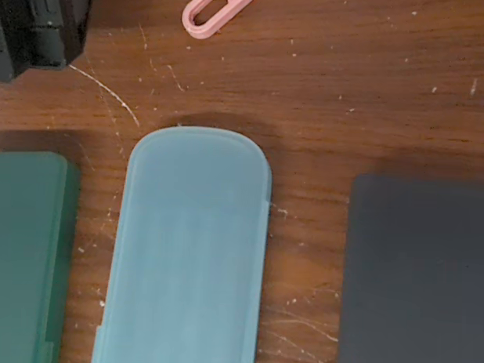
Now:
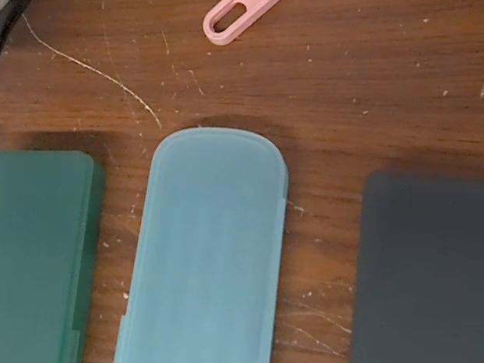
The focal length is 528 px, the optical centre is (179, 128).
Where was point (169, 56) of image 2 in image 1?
[147, 51]
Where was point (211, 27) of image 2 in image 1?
[191, 19]
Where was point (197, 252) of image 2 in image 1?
[177, 257]
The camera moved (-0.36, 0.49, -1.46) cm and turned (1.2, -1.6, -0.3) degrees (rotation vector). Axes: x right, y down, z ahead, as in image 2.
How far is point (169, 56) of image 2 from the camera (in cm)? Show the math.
Same point in image 1: (147, 51)
Lens distortion: small, but non-square pixels can throw off triangulation
Estimated depth ≈ 33.4 cm
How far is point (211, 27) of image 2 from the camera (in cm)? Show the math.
Same point in image 1: (191, 19)
Lens distortion: small, but non-square pixels can throw off triangulation
Estimated depth ≈ 32.8 cm
